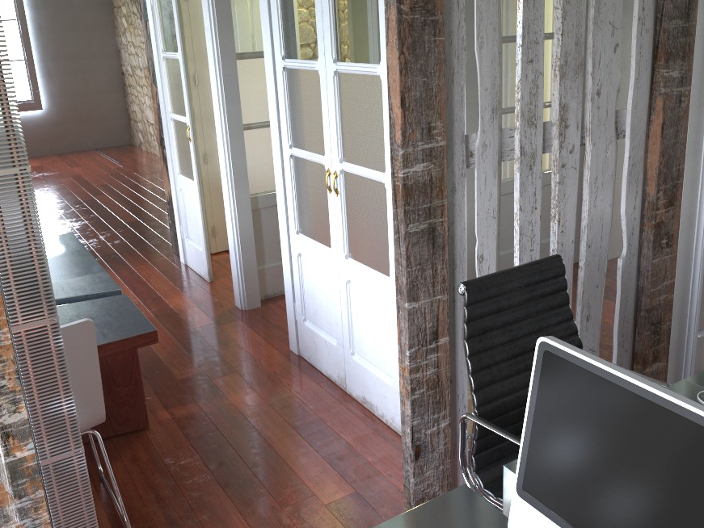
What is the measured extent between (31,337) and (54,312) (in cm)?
8

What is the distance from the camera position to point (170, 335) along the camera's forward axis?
4.39m

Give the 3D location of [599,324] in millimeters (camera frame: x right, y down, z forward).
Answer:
(1057, 257, 3044)

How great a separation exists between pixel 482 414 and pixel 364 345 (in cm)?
125

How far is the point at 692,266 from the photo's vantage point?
3219 millimetres

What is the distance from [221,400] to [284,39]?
180 cm

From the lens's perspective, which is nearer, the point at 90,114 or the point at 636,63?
the point at 636,63

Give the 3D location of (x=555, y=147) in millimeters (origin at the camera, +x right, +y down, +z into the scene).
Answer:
(763, -438, 2647)

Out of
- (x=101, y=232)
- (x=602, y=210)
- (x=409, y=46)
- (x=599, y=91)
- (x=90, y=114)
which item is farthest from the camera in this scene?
(x=90, y=114)

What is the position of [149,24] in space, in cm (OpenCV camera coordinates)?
(-144, -171, 509)

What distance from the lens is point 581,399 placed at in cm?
126

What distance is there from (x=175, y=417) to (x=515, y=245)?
1.85 meters

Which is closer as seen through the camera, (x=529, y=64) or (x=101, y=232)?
(x=529, y=64)

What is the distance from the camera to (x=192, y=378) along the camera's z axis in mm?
3856

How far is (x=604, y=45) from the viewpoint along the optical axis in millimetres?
2634

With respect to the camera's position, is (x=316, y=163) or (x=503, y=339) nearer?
(x=503, y=339)

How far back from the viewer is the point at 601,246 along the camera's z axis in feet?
9.59

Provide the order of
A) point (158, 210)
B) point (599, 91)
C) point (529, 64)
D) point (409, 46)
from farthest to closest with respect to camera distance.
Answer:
1. point (158, 210)
2. point (599, 91)
3. point (529, 64)
4. point (409, 46)

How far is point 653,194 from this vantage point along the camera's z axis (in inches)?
117

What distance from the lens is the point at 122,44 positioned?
1063 centimetres

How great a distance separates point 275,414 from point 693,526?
8.36 ft

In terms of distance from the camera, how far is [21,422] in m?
1.94

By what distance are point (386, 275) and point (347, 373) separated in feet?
2.38
